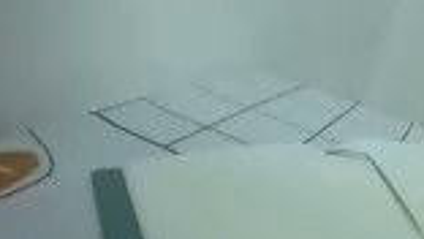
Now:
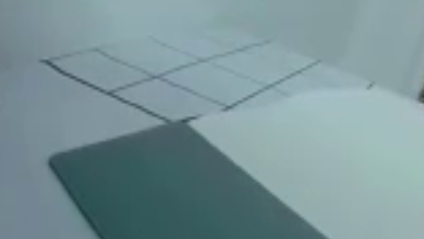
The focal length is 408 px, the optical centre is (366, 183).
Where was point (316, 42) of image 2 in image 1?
[343, 79]
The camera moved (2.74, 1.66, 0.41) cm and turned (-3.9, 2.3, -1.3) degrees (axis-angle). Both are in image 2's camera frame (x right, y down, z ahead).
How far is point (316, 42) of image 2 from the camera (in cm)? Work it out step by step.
Match in image 1: (343, 79)
Lens distortion: too large to triangulate
Estimated depth ≈ 82.2 cm
